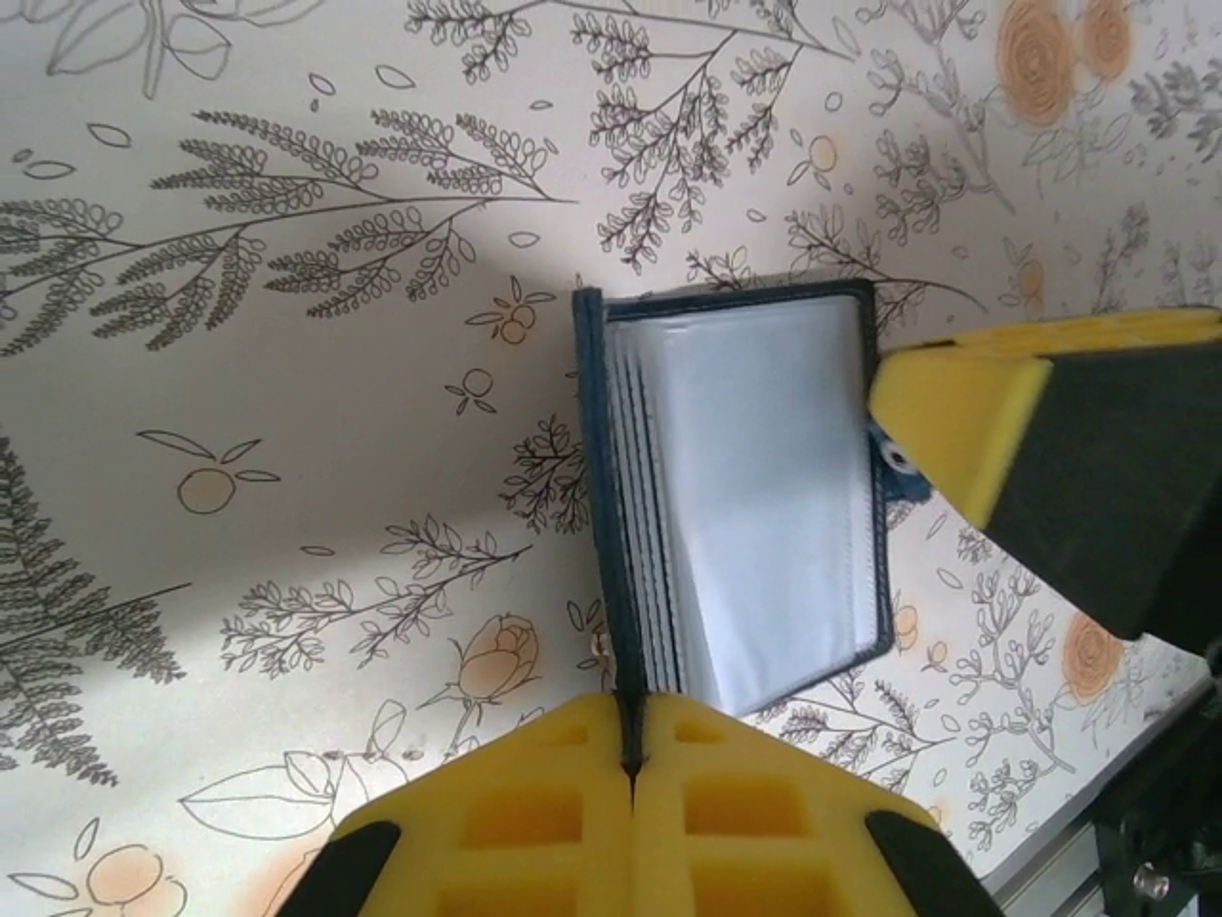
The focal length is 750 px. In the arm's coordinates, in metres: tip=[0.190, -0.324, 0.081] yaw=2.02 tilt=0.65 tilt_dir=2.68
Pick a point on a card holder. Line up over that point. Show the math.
Card holder: at (764, 478)
Where the gripper would land: (460, 610)
Offset right in the image ≈ 0.074 m
Offset up in the image ≈ 0.023 m
Image right, in the arm's axes = (cos(yaw), sin(yaw)) = (cos(2.02), sin(2.02)) = (-0.434, 0.901)
Image up, in the arm's axes = (-sin(yaw), cos(yaw)) = (-0.901, -0.434)
Move = offset right * image right + offset up * image up = 0.074 * (-0.434, 0.901) + 0.023 * (-0.901, -0.434) = (-0.053, 0.057) m
New position = tip + move = (0.190, -0.324) + (-0.053, 0.057) = (0.137, -0.267) m
Length of the move = sqrt((-0.053)^2 + 0.057^2) = 0.078 m
Already lined up (within 0.02 m)? 0.078 >= 0.02, so no
